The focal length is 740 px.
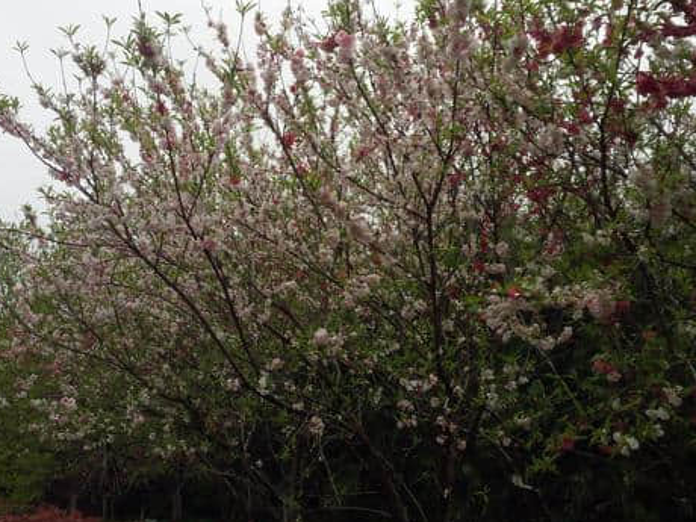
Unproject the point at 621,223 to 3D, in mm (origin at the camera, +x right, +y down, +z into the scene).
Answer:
(1355, -190, 3704)

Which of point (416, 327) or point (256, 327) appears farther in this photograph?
point (256, 327)

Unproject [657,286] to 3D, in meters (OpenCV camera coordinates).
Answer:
(1.63, 0.13, 3.96)

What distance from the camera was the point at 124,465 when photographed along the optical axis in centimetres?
1454

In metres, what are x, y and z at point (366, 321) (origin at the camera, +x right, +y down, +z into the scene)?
(0.15, 0.49, 6.01)

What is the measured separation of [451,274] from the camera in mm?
4979

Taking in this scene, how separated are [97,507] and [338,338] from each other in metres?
20.6

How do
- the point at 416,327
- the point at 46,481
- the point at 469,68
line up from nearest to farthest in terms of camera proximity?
the point at 469,68
the point at 416,327
the point at 46,481

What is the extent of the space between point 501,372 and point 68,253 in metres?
4.26

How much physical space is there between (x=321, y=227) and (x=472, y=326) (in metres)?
1.39

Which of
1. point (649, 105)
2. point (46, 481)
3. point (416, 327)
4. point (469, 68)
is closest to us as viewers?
point (649, 105)

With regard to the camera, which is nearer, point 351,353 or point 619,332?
point 619,332

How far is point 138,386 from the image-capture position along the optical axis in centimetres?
788

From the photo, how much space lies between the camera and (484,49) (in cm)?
493

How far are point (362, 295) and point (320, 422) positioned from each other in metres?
1.13

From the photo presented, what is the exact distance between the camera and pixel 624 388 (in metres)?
4.20

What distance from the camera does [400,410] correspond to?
240 inches

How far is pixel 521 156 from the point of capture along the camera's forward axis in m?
4.81

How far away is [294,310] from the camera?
6.40 metres

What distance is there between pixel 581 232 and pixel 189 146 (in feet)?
9.75

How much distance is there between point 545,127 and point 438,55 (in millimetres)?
1021

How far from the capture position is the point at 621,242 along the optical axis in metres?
3.90
